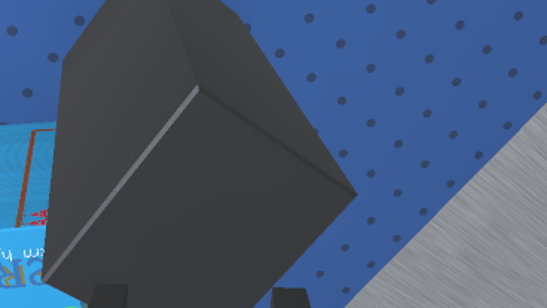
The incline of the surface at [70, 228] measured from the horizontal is 90 degrees.
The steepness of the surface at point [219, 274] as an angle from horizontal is 0 degrees.
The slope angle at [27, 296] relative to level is 0 degrees.
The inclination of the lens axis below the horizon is 60 degrees.
